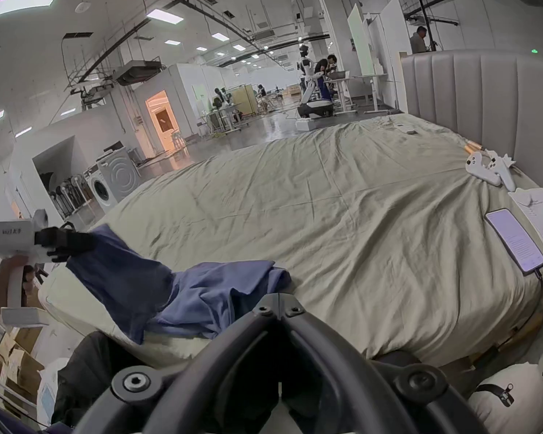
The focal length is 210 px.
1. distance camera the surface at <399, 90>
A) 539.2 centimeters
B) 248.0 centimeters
B) 248.0 centimeters
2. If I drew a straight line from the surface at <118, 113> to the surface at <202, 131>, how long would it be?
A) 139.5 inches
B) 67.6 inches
A) 139.5 inches
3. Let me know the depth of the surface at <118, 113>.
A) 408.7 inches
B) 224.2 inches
B) 224.2 inches
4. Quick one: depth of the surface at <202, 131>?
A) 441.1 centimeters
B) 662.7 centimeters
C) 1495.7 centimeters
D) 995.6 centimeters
B) 662.7 centimeters
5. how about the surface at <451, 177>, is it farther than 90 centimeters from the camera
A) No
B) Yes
A) No
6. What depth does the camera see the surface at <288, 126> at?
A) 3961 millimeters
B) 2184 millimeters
A) 3961 millimeters
